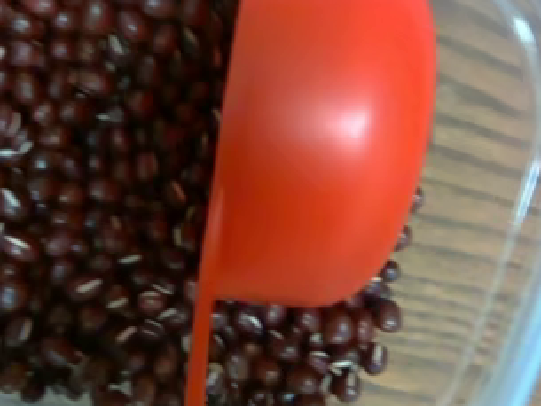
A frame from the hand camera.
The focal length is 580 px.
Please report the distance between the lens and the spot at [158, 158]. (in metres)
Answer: I'd say 0.117 metres.
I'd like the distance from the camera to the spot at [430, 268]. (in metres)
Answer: Its depth is about 0.189 metres.
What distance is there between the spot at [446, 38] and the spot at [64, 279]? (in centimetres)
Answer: They're about 12.9 centimetres apart.
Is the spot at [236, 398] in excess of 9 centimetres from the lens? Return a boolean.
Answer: True
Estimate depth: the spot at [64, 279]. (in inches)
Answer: Depth: 4.3 inches.
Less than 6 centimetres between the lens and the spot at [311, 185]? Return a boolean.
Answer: False
